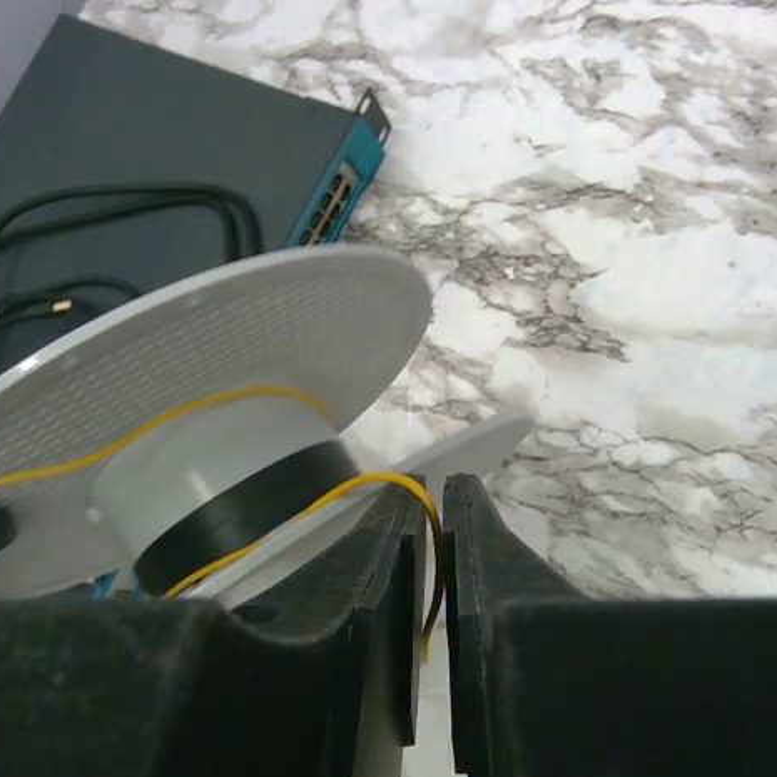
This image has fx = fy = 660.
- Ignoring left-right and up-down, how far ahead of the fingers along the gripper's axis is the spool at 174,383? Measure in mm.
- 40 mm ahead.
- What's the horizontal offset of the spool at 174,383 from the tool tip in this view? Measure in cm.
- About 7.3 cm left.
